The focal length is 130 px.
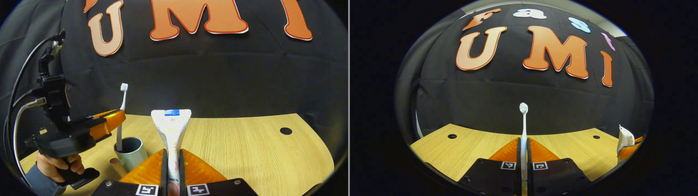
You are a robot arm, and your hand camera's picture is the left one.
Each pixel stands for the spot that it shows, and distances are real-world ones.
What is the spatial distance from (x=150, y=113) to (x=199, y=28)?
1.643 ft

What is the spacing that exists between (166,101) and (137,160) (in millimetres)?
350

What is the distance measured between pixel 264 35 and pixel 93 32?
813mm

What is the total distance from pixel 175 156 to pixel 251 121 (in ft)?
1.56

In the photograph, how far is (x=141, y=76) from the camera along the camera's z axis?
55.9cm

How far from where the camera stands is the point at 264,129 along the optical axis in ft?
1.27

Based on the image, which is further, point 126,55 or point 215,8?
point 126,55

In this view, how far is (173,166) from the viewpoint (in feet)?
0.35

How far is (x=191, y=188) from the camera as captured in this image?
0.211 feet

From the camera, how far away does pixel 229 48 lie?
375 millimetres

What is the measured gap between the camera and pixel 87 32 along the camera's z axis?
0.53 m

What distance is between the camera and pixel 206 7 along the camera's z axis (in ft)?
1.03

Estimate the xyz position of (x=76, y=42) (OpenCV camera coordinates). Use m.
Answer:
(-0.645, -0.413, 0.579)

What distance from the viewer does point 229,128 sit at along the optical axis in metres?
0.46

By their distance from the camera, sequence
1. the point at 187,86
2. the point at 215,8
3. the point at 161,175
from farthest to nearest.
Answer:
the point at 187,86 > the point at 215,8 > the point at 161,175

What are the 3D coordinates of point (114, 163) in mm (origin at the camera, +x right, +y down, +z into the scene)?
(-132, 169, 226)

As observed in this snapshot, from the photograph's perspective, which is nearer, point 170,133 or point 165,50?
point 170,133

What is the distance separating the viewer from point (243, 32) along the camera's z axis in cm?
32.1

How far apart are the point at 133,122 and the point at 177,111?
0.50 m

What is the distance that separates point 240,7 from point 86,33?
0.80m

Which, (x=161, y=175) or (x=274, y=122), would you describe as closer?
(x=161, y=175)

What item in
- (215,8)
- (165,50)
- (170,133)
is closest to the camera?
(170,133)

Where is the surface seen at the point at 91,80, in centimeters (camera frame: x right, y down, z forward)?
(-53.3, -12.4, 68.7)
